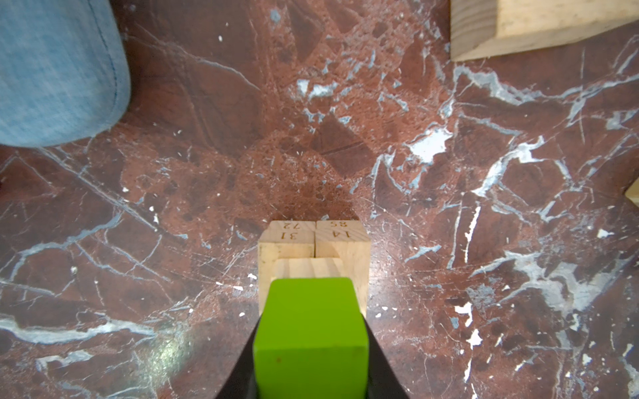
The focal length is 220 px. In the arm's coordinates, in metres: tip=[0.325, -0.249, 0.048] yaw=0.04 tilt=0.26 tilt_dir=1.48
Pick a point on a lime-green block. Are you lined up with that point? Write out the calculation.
Lime-green block: pixel (311, 311)
Going straight down, the gripper lands at: (313, 274)
Gap right in the picture: about -0.003 m
Gap up in the picture: about 0.024 m (as if seen from straight overhead; perspective puts the point's pixel below the landing spot)
Picture right, in the arm's axes = (cos(yaw), sin(yaw)) = (cos(0.04), sin(0.04)) = (0.999, 0.040)
Picture up, in the arm's axes = (-sin(yaw), cos(yaw)) = (-0.040, 0.999)
Move = gap right * picture right + gap up * picture up = -0.003 * (0.999, 0.040) + 0.024 * (-0.040, 0.999) = (-0.004, 0.024) m
Target = tip + move = (0.325, -0.249) + (-0.004, 0.024) = (0.321, -0.225) m
Length of the move = sqrt((-0.004)^2 + 0.024^2) = 0.024 m
Lined up (within 0.02 m)? 0.024 >= 0.02, so no
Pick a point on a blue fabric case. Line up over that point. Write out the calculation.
Blue fabric case: pixel (58, 69)
Going straight down, the gripper lands at: (313, 274)
Gap right in the picture: about -0.088 m
Gap up in the picture: about 0.095 m
Picture right, in the arm's axes = (cos(yaw), sin(yaw)) = (cos(0.04), sin(0.04)) = (0.999, 0.040)
Picture up, in the arm's axes = (-sin(yaw), cos(yaw)) = (-0.040, 0.999)
Move = gap right * picture right + gap up * picture up = -0.088 * (0.999, 0.040) + 0.095 * (-0.040, 0.999) = (-0.092, 0.091) m
Target = tip + move = (0.325, -0.249) + (-0.092, 0.091) = (0.233, -0.158) m
Length of the move = sqrt((-0.092)^2 + 0.091^2) = 0.129 m
Lined up before moving (within 0.02 m)? 0.129 >= 0.02, so no
